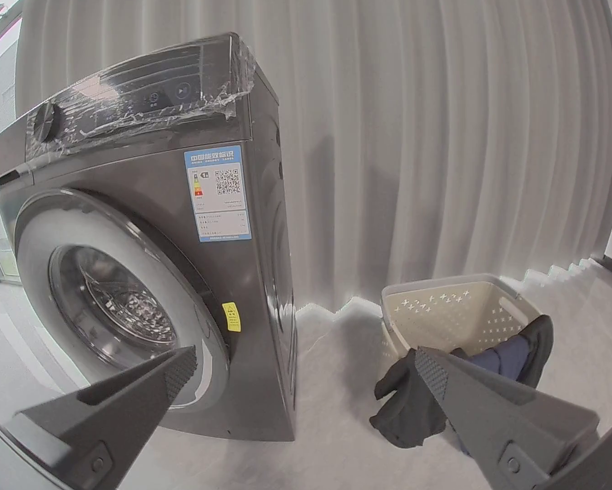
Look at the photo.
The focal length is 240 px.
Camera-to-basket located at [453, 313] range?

64.3 centimeters

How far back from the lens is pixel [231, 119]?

22.4 centimeters

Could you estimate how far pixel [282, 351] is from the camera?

41.3 centimeters

